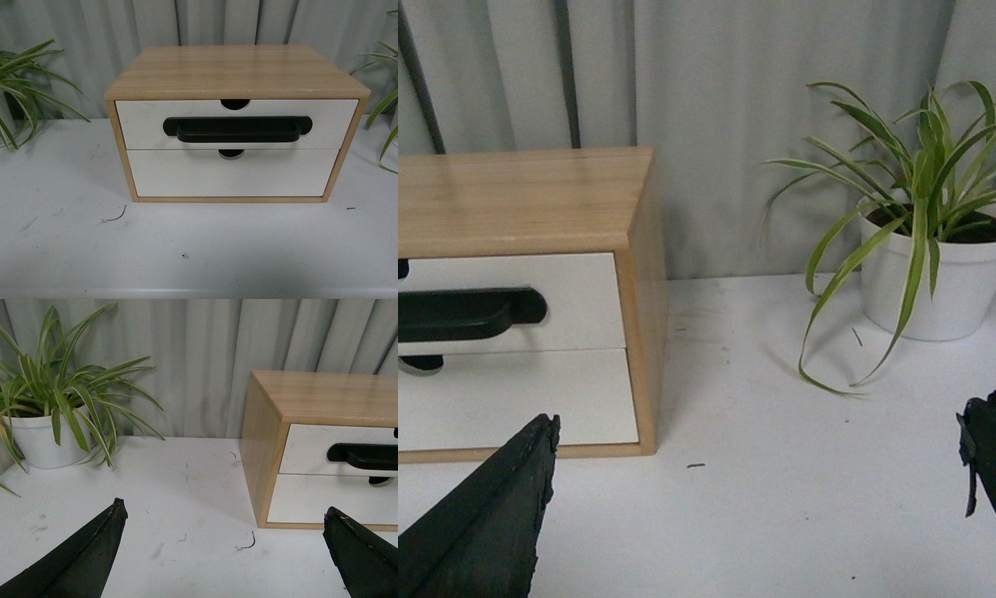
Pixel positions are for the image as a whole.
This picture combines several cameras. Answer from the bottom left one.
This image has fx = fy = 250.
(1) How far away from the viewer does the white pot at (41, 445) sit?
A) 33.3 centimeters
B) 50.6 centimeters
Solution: B
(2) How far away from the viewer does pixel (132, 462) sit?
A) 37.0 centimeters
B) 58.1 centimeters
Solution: B
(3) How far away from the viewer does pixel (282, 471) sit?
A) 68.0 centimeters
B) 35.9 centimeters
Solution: B
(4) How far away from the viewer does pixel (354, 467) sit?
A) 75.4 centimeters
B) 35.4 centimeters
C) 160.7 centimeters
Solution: B
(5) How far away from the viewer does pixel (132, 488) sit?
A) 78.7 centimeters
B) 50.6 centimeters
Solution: B
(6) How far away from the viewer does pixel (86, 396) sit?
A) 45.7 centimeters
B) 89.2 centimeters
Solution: A
